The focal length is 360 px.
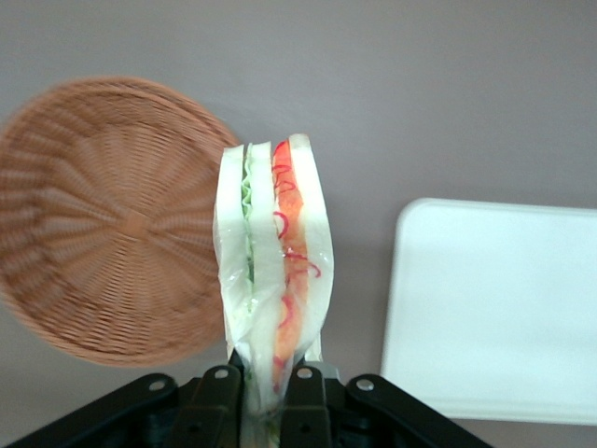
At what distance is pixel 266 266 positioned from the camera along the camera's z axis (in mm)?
148

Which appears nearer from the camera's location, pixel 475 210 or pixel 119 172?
pixel 119 172

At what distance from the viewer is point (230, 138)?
344mm

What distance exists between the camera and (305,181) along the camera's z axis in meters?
0.17

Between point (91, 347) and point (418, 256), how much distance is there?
0.38m

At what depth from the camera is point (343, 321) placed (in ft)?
1.42

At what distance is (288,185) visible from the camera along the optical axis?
0.562 ft

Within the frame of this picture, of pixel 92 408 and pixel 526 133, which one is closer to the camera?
pixel 92 408

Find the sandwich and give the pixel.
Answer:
[270,271]

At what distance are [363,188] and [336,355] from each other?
204mm

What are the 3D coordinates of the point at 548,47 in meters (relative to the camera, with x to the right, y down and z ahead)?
(0.272, -0.200, 0.396)

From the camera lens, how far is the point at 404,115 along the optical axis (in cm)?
40.2

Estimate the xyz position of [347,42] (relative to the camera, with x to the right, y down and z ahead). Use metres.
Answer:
(0.050, -0.202, 0.390)

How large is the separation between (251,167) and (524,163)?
0.37 meters

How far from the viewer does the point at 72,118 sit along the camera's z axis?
36.2 centimetres

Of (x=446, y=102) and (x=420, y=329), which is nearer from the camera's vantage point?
(x=446, y=102)

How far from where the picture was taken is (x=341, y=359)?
1.446 feet

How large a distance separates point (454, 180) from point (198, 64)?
1.028 ft
